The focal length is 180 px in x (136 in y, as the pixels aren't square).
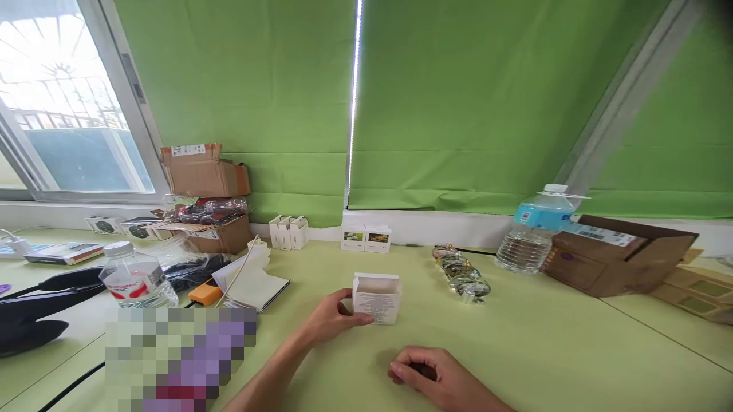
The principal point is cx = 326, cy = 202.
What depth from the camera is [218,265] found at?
484mm

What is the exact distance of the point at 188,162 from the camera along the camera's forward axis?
0.557 meters

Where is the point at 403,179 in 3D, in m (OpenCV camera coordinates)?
(0.289, -0.112, 0.668)

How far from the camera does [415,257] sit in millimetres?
564

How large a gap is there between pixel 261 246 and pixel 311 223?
205 mm

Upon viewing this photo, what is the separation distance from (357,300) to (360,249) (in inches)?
10.95

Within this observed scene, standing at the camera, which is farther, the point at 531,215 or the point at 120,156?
the point at 120,156

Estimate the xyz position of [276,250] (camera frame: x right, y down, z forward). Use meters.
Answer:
(-0.172, 0.221, 0.624)

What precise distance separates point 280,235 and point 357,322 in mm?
375

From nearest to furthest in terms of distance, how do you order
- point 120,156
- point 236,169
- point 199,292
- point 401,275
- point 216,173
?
point 199,292 < point 401,275 < point 216,173 < point 236,169 < point 120,156

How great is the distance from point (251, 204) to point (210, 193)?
5.98 inches

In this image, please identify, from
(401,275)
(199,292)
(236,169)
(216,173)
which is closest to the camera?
(199,292)

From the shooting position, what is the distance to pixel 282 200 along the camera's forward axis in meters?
0.663

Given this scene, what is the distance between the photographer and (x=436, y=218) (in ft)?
2.037

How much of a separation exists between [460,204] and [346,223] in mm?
444

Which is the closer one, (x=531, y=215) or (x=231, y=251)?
(x=531, y=215)

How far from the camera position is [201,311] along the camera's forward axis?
0.405m

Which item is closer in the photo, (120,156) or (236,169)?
(236,169)

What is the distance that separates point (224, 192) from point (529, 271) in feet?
3.124

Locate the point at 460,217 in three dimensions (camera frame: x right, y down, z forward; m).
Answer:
(0.462, 0.071, 0.614)

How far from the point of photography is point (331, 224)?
64.0cm

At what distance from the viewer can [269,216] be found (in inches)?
26.38

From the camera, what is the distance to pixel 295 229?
59.2cm
